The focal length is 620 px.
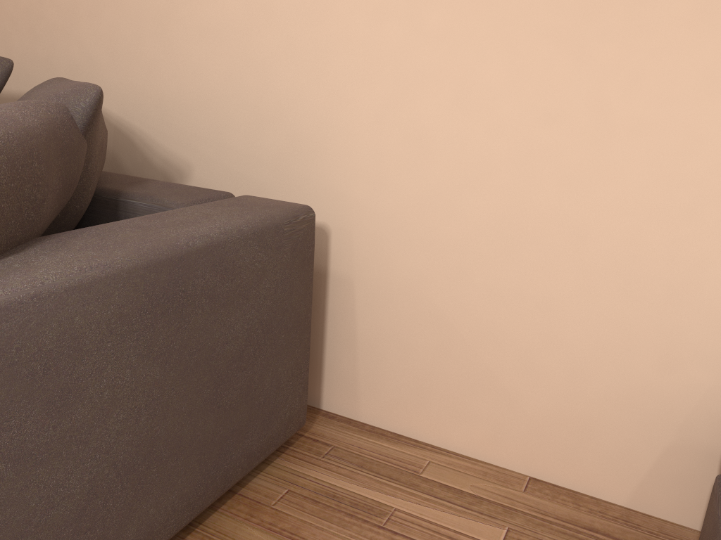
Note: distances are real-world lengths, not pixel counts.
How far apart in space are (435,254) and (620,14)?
0.77 m

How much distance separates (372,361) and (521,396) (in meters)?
0.48

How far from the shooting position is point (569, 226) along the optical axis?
165 centimetres

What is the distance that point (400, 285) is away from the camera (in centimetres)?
192

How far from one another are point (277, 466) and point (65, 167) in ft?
3.34

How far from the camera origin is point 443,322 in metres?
1.88

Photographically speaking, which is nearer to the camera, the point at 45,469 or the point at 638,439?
the point at 45,469

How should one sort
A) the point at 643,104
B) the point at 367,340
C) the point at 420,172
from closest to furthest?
the point at 643,104 → the point at 420,172 → the point at 367,340

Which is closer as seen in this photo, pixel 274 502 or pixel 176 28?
pixel 274 502

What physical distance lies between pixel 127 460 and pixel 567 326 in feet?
3.79

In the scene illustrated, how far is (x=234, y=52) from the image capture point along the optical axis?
1.99m

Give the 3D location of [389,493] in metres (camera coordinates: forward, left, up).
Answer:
(1.74, -0.08, -0.63)

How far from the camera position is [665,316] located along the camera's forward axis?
1.59 meters

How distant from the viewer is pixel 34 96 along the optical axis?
1.59 m

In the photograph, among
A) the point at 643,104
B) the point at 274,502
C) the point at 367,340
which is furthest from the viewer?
the point at 367,340

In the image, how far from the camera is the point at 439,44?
169 cm

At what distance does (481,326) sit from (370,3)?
0.97m

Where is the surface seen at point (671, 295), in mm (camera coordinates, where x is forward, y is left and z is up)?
(1574, -783, -65)

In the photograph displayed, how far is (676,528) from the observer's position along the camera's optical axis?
5.51 feet

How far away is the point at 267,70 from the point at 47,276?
1146mm

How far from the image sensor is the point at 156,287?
48.2 inches

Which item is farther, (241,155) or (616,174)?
(241,155)

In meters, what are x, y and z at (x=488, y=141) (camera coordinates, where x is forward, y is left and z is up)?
(1.69, -0.35, 0.35)
